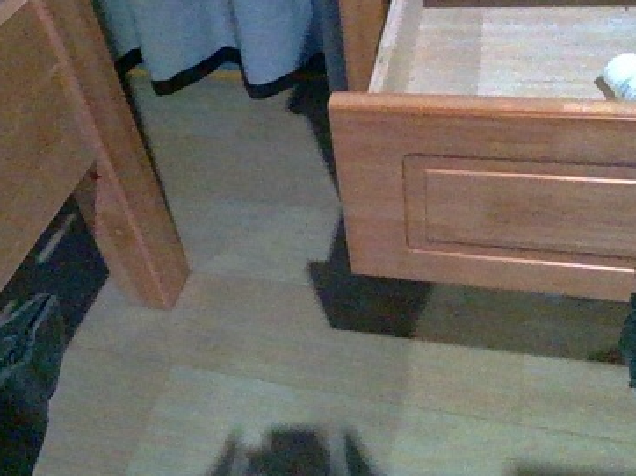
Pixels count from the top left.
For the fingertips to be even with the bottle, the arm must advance 13.5 inches.
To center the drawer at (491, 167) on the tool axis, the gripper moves 4.0 inches right and 4.2 inches down.
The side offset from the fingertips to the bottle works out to 8.7 inches right.
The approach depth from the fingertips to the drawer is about 9.4 inches.
